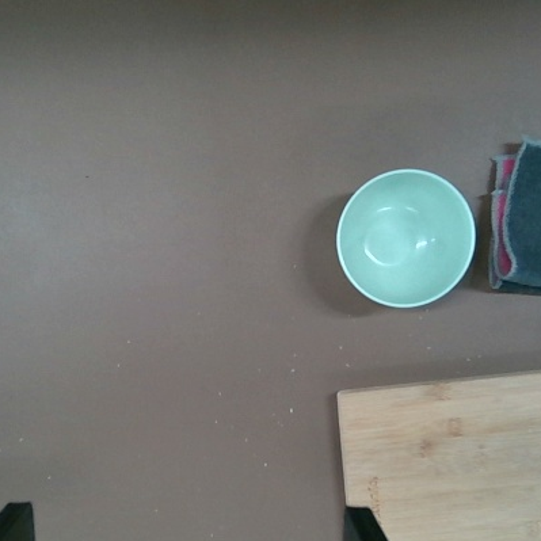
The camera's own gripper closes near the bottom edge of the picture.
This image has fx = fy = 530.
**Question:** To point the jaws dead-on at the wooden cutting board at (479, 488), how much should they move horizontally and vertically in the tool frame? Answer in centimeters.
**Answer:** right 26.3 / down 14.0

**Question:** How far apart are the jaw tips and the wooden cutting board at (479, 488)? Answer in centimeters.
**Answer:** 45.0

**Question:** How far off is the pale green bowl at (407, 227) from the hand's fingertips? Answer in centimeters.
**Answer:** 40.8

